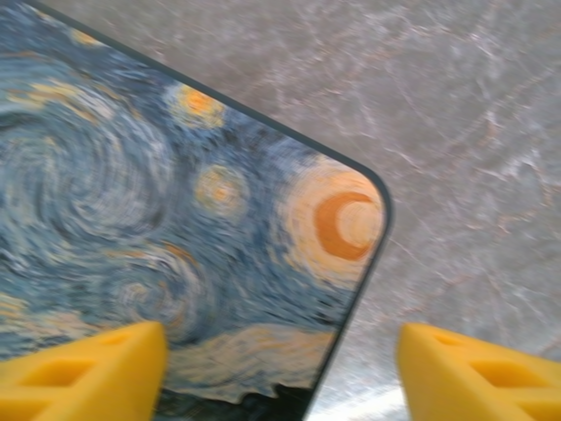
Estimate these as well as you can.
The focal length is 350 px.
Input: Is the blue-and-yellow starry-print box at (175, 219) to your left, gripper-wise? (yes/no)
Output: Yes.
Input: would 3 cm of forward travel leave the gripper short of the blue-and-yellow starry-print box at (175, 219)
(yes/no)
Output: No.
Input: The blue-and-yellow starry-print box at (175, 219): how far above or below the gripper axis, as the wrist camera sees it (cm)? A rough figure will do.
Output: 3 up
